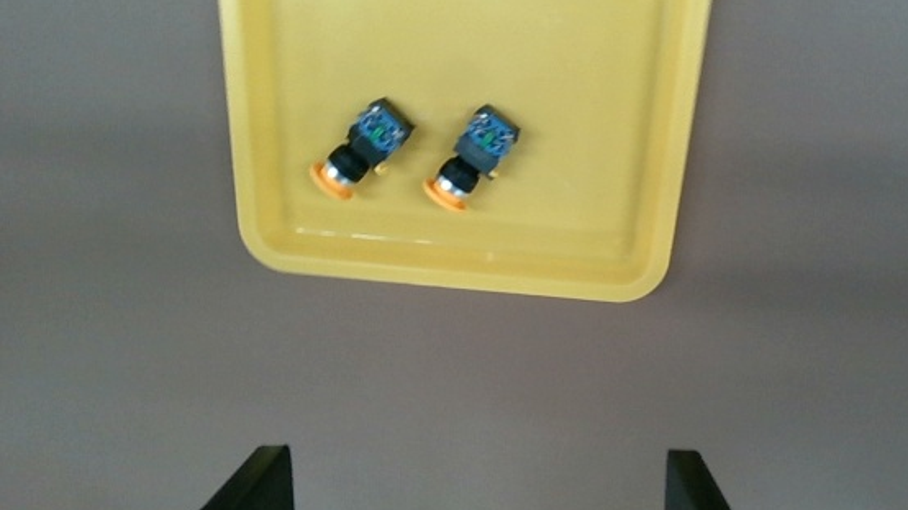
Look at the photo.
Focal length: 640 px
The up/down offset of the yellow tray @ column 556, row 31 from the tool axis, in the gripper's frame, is 168 mm up.
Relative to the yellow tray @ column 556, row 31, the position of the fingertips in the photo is lower.
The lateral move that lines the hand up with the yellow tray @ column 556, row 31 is 34 mm to the right.
